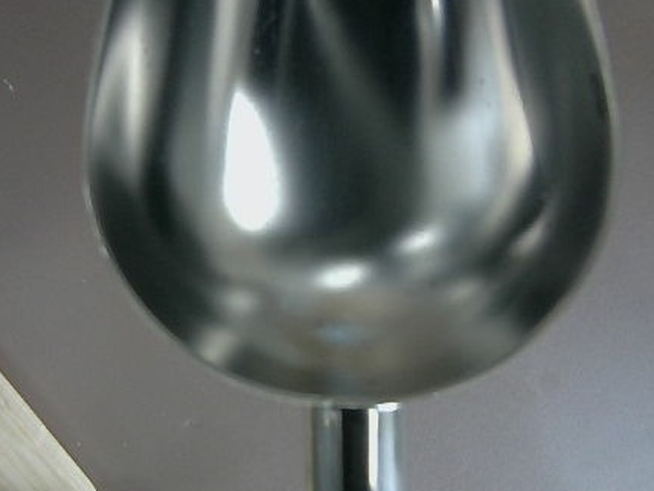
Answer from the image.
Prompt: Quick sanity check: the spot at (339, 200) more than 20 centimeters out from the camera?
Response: no

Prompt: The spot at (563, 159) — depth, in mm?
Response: about 145 millimeters

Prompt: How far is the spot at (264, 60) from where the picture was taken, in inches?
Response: about 4 inches

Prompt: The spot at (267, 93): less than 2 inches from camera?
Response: no

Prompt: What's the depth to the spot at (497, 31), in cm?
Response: about 13 centimeters

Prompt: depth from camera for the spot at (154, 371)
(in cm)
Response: about 36 centimeters

